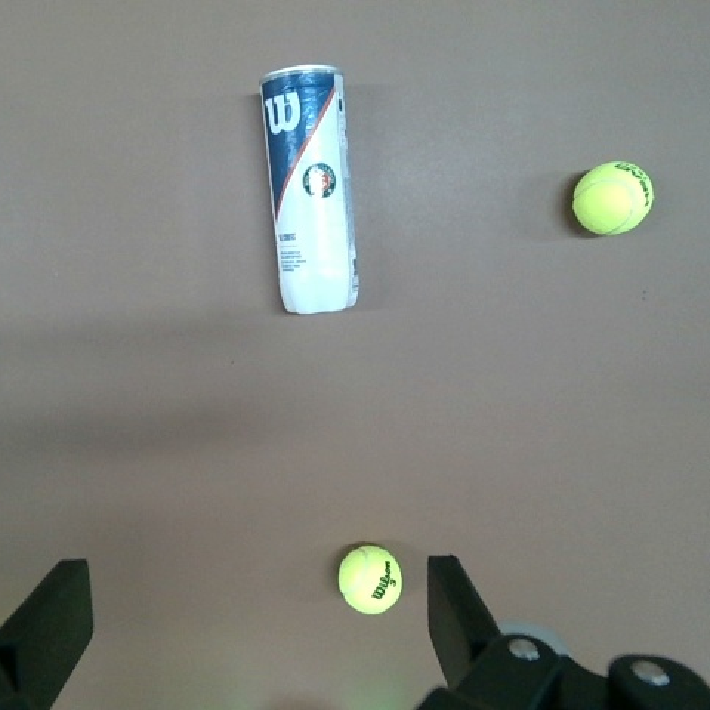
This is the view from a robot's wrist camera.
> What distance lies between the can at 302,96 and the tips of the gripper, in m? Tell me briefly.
From the fingertips, the distance to the can at 302,96 comes to 0.419 m.
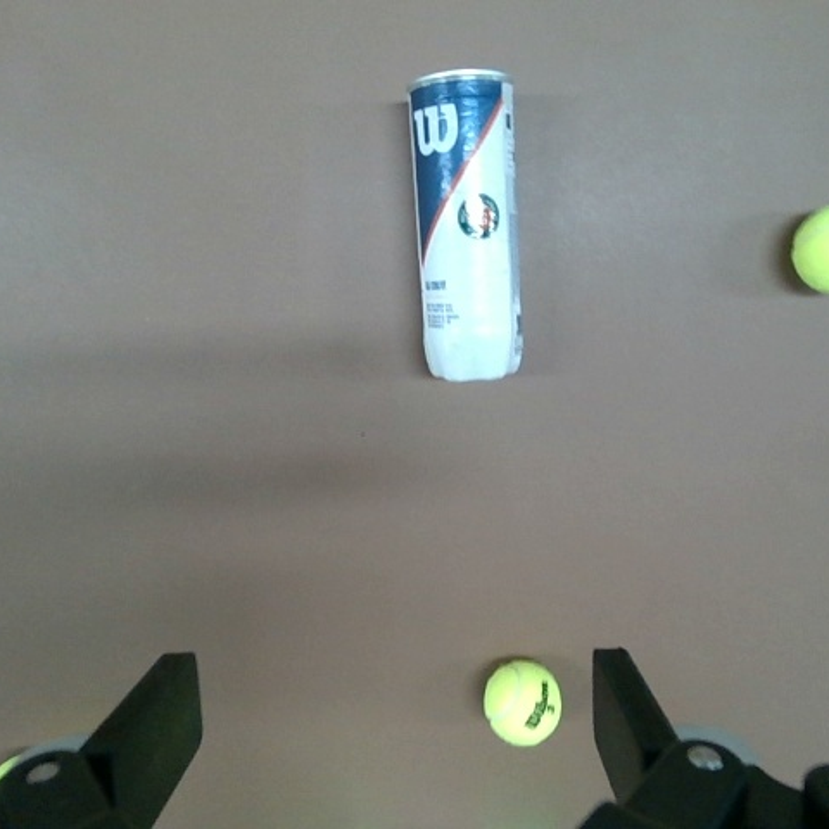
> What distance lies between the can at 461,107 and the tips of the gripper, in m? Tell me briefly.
From the fingertips, the distance to the can at 461,107 comes to 0.383 m.
